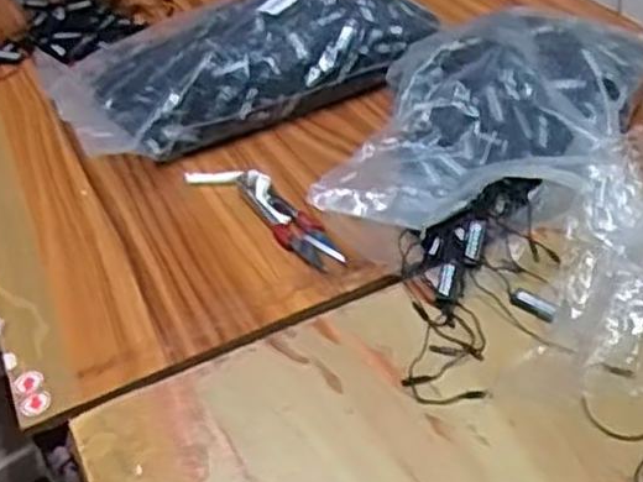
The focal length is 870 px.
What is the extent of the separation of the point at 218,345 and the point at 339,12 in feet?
0.91

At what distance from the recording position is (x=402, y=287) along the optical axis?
0.45m

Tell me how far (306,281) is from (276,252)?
28mm

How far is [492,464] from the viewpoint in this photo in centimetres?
37.1

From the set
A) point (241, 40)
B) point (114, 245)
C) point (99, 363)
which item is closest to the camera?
point (99, 363)

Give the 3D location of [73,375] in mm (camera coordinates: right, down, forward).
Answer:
(-127, 69, 454)

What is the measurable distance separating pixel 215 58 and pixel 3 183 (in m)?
0.17

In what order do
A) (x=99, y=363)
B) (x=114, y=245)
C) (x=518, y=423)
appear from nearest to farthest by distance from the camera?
(x=518, y=423)
(x=99, y=363)
(x=114, y=245)

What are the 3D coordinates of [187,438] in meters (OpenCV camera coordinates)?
(-0.060, 0.089, 0.395)

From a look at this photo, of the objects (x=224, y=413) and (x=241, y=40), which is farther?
(x=241, y=40)

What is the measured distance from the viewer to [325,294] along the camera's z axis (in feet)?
1.57

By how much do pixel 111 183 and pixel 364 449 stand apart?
28.5 centimetres

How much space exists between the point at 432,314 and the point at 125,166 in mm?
259

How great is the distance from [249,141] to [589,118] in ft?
0.75

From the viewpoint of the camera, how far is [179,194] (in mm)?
568

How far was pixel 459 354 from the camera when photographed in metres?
0.41

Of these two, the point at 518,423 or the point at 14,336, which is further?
the point at 14,336

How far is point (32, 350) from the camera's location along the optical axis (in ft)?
1.55

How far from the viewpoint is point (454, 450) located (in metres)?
0.38

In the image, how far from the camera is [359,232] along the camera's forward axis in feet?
1.61

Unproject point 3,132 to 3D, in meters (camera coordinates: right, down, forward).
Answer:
(-0.236, -0.080, 0.657)

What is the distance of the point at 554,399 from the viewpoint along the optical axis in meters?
0.40

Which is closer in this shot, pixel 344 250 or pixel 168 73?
pixel 344 250
